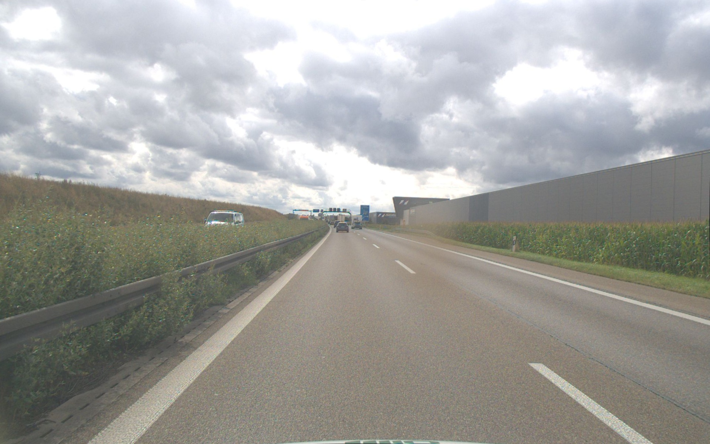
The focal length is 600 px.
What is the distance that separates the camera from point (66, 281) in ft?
17.9

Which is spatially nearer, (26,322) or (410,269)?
(26,322)

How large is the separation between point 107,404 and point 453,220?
66.3m

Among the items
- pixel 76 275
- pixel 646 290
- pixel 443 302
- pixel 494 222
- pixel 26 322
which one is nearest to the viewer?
pixel 26 322

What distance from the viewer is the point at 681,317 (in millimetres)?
10195

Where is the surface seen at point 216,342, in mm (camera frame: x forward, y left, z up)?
(7607, 1837, -1511)

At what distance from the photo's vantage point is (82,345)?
17.7 feet

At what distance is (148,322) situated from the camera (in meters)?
7.00

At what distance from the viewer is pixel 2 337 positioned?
4.30 meters

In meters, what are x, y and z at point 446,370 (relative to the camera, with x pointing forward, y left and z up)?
(6.26, -0.89, -1.52)

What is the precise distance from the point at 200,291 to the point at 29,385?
4.82 meters

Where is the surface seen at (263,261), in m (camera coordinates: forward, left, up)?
(16.37, 2.67, -1.12)

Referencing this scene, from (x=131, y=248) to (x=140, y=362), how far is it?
1292 mm

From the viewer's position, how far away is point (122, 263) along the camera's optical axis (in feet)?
22.0

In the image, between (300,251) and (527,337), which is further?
(300,251)

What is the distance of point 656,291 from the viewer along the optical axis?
1468cm

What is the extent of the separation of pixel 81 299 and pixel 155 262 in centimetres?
224

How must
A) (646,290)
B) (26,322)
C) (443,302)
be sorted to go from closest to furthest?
(26,322)
(443,302)
(646,290)

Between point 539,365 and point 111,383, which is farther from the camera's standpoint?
point 539,365

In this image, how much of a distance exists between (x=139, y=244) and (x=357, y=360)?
11.2 ft

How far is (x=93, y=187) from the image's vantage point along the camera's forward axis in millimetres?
65235

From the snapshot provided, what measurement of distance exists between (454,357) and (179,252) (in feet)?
14.7

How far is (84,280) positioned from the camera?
18.2ft
